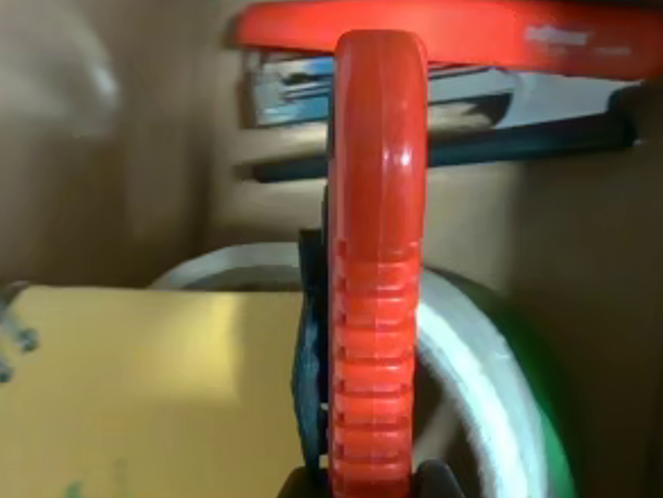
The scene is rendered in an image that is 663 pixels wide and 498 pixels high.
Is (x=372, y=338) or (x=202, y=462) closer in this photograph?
(x=372, y=338)

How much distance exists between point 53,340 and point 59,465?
0.021 metres

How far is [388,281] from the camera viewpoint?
0.243ft

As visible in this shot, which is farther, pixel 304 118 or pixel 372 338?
pixel 304 118

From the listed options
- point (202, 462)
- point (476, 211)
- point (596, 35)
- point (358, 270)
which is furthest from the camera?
point (476, 211)

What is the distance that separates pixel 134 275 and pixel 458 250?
84mm

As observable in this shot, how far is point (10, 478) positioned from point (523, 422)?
3.55 inches

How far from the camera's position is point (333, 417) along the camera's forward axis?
7.9 cm

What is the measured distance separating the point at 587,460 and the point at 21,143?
0.150m

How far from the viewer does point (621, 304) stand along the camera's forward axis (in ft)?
0.576

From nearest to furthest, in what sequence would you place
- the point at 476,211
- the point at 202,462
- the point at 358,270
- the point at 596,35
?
the point at 358,270, the point at 202,462, the point at 596,35, the point at 476,211

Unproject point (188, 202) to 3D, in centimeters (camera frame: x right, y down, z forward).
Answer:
(-4.0, -1.3, 20.8)

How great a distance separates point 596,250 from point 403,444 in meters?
0.116

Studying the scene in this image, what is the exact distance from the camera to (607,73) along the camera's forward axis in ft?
0.506

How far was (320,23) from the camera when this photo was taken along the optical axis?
17.2cm

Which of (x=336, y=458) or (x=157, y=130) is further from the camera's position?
(x=157, y=130)

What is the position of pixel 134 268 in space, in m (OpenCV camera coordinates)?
(-0.050, 0.005, 0.191)

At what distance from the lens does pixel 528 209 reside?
0.182m

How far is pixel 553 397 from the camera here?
0.514ft

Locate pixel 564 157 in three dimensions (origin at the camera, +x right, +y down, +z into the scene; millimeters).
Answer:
(57, -22, 177)

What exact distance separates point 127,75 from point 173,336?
0.083 metres

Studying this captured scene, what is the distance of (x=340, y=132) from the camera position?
0.244ft

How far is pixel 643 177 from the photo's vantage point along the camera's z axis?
17.0 cm
